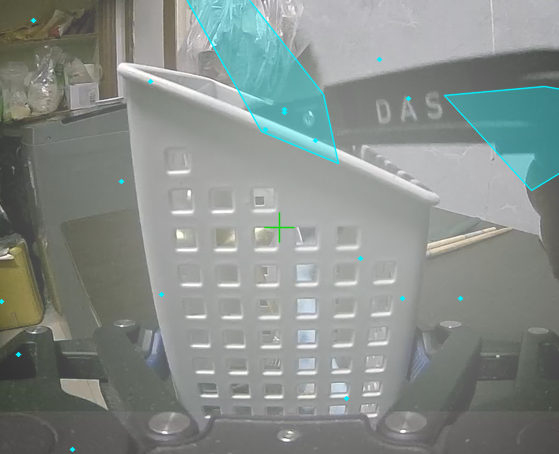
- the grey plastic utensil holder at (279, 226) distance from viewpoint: 0.096 m
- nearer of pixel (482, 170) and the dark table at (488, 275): the dark table at (488, 275)
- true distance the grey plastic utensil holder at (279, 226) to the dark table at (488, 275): 0.336 m
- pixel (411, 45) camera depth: 0.548 m
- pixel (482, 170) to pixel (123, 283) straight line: 0.473 m
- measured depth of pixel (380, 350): 0.105 m
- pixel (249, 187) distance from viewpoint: 0.092 m
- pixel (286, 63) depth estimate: 0.642 m
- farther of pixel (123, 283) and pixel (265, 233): pixel (123, 283)
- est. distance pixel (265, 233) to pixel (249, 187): 0.013 m
